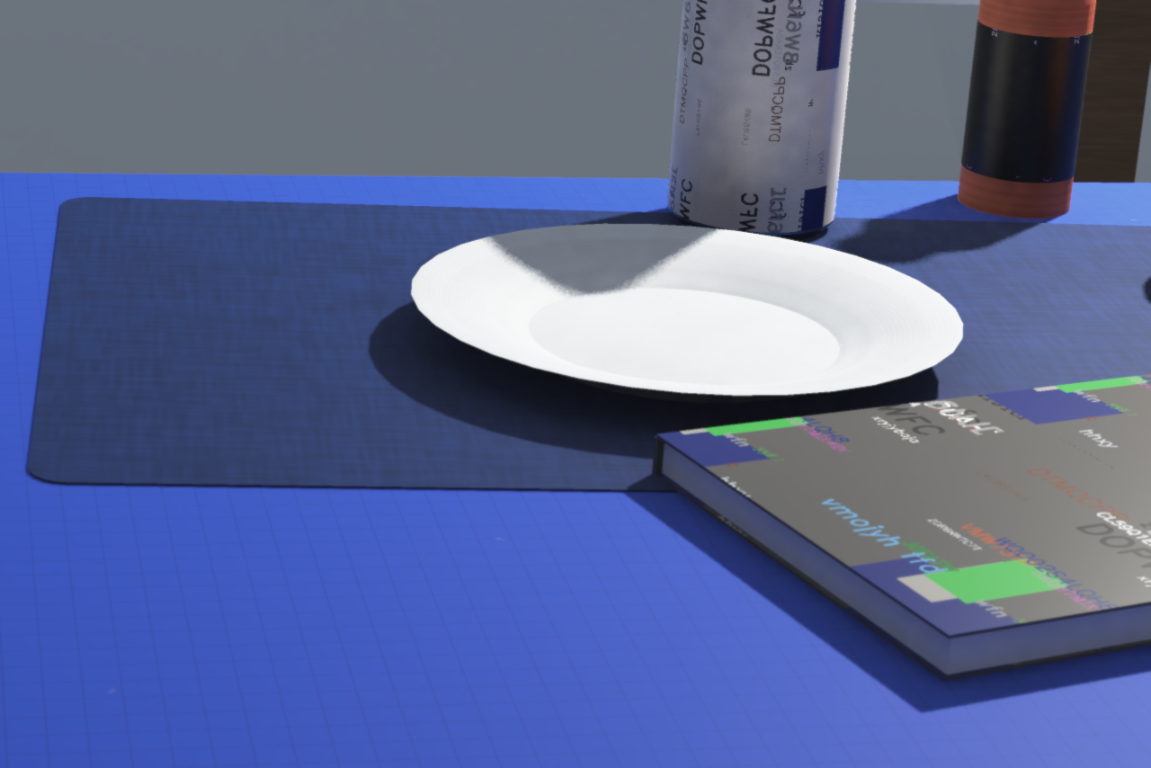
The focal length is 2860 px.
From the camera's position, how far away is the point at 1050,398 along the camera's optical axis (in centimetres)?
90.7

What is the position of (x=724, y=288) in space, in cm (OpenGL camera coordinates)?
(5.3, 3.4, -102.2)

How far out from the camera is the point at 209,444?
856mm

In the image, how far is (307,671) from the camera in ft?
2.341

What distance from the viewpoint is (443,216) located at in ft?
3.626

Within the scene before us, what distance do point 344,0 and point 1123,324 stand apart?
4501 millimetres

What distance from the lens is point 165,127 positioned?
14.594 ft

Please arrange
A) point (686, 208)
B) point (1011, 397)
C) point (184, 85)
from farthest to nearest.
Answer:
point (184, 85)
point (686, 208)
point (1011, 397)

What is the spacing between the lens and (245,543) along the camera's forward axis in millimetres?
788

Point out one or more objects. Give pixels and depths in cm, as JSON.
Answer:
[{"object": "plate", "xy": [687, 311], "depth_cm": 99.8}]

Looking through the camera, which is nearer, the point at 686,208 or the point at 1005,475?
the point at 1005,475

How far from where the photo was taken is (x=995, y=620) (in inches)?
29.02

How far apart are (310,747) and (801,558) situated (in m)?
0.174

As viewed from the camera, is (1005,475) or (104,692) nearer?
(104,692)

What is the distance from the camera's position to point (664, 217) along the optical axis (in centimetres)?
112.5

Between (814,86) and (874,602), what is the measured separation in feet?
1.196

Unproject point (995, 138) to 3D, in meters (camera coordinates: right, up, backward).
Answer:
(0.170, 0.099, -1.155)

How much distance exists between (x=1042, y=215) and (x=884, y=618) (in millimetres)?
441
